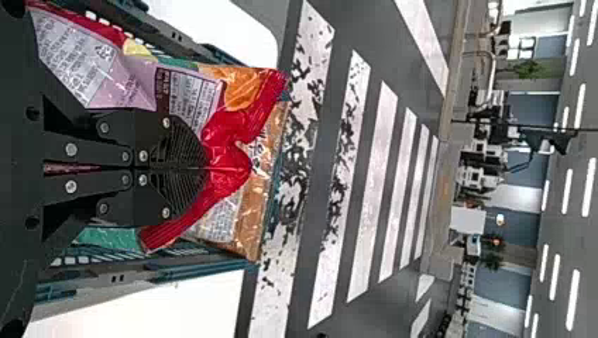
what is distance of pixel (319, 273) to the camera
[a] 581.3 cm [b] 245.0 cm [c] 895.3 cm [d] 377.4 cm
b
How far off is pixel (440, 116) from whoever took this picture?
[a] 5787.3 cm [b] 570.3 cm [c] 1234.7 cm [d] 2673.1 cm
b
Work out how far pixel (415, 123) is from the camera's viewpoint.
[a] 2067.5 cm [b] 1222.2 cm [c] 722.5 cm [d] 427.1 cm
d
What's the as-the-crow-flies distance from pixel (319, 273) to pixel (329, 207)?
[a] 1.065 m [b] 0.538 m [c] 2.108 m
b
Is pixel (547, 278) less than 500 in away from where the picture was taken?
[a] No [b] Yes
b
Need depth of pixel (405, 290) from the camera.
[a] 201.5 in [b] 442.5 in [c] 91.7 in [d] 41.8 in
a
